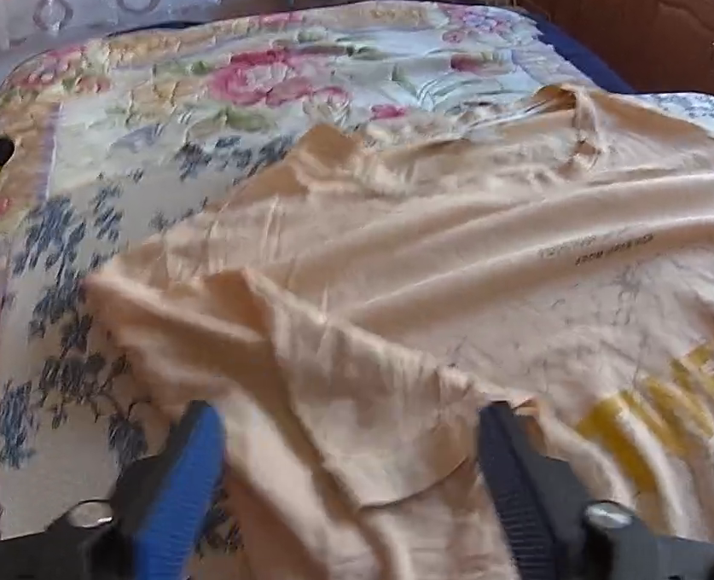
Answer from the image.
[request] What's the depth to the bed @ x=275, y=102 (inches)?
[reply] 36.8 in
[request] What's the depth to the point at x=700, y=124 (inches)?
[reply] 16.4 in
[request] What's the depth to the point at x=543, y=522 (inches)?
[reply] 2.8 in
